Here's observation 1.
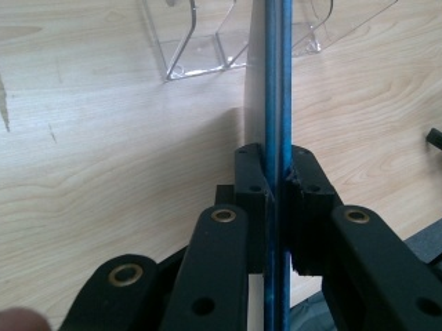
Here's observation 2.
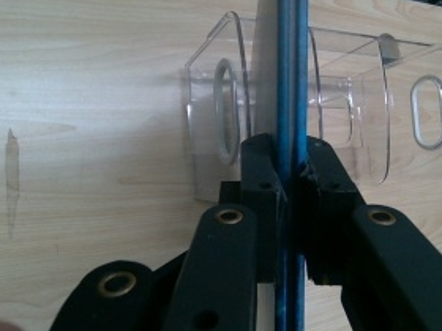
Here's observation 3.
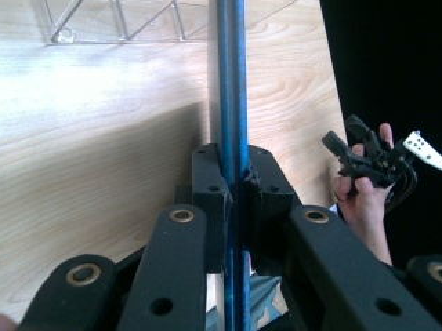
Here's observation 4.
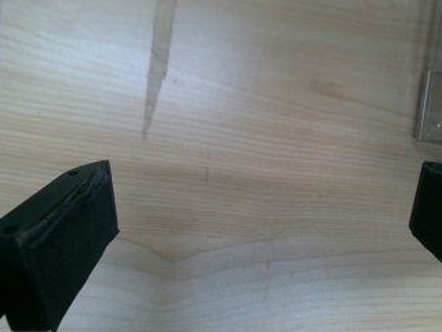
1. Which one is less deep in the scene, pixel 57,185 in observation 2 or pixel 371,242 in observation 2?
pixel 371,242 in observation 2
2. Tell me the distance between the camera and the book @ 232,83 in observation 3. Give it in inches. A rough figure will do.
4 inches
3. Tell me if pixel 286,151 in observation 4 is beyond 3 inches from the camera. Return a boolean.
true
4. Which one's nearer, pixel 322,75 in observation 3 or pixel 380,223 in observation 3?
pixel 380,223 in observation 3
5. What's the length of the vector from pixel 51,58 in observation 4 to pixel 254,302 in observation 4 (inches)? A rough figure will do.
7 inches
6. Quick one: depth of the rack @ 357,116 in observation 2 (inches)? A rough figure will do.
18 inches
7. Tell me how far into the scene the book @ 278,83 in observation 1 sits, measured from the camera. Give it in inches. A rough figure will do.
4 inches
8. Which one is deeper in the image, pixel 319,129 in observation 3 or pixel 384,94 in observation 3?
pixel 384,94 in observation 3
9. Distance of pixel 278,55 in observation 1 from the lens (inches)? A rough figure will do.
4 inches
